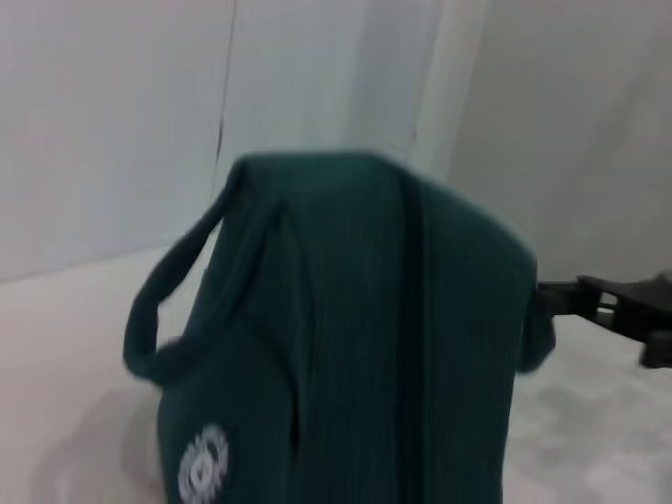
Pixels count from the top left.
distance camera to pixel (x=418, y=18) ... 115.6 centimetres.
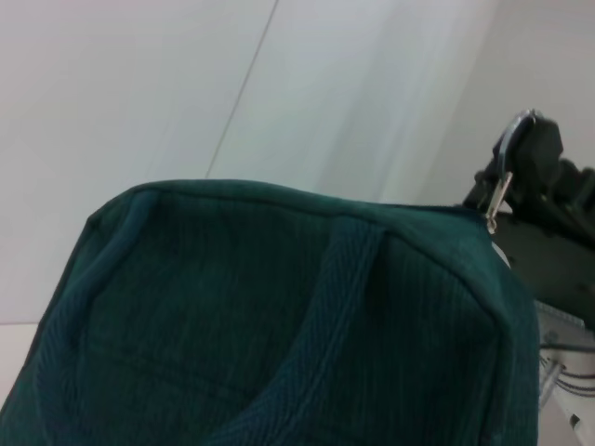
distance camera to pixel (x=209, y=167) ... 68.0 centimetres.
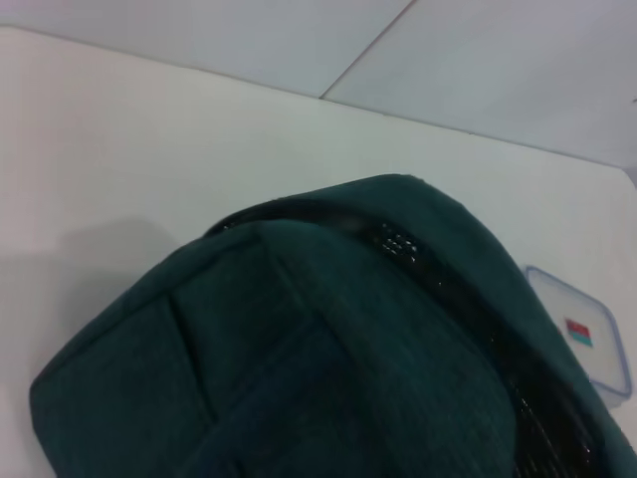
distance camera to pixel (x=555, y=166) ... 74.2 centimetres.
